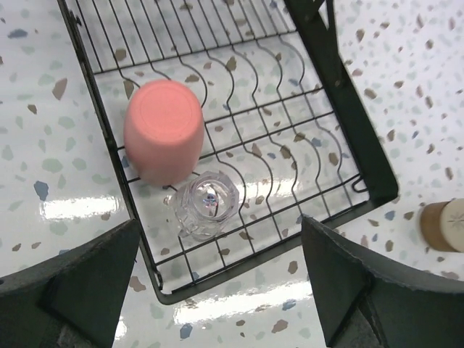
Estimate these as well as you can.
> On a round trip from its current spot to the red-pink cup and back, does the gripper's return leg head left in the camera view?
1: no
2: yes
1: no
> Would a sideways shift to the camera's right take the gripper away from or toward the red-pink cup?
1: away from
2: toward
1: away from
